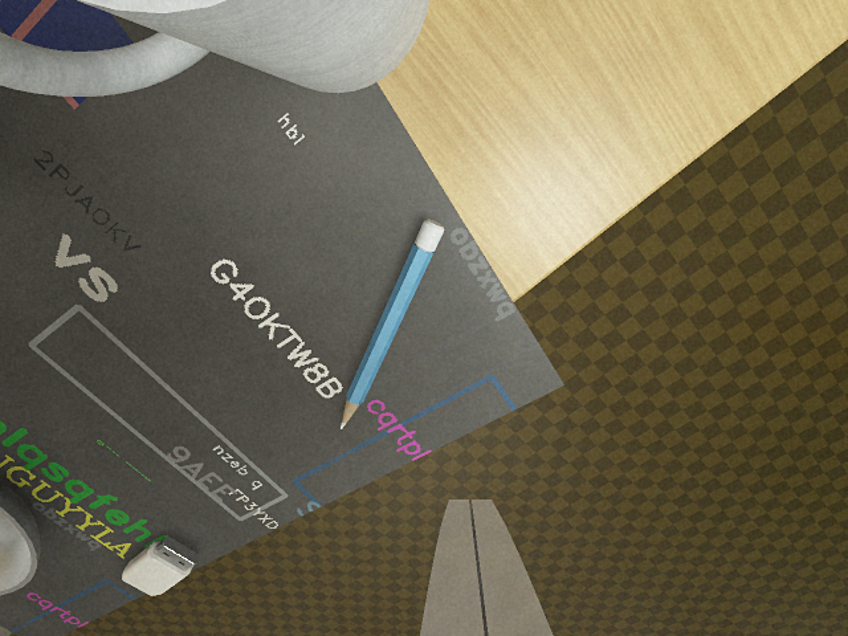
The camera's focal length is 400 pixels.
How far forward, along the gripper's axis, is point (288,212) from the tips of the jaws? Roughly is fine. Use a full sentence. The remaining forward travel before the fingers are even with point (288,212) is 7 cm.
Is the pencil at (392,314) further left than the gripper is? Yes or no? yes
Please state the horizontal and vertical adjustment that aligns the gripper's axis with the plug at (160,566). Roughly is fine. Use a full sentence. Before approaching the plug at (160,566), the arm must first move 17 cm left and 12 cm down.
